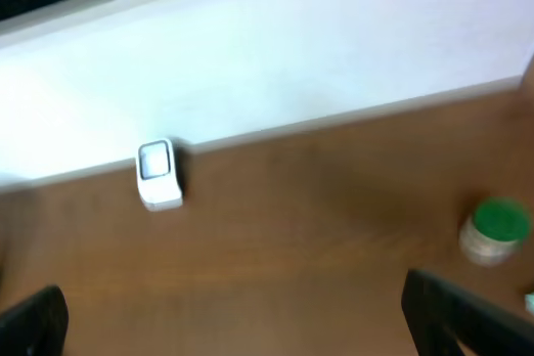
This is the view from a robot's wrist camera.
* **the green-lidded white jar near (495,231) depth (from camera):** 0.483m
